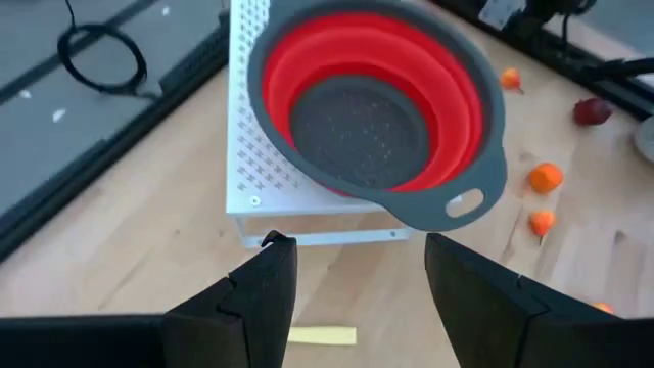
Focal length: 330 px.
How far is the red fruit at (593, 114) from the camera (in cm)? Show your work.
Physical size ~ 4.4 cm
Edge pixels: (593, 98), (593, 125)
Apparent size = 125 - 98 = 27 px
Depth = focal length * physical size / apparent size = 330 * 4.4 / 27 = 53.8 cm
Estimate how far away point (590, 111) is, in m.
0.545
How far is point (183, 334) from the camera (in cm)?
4.0
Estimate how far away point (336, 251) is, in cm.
41.5
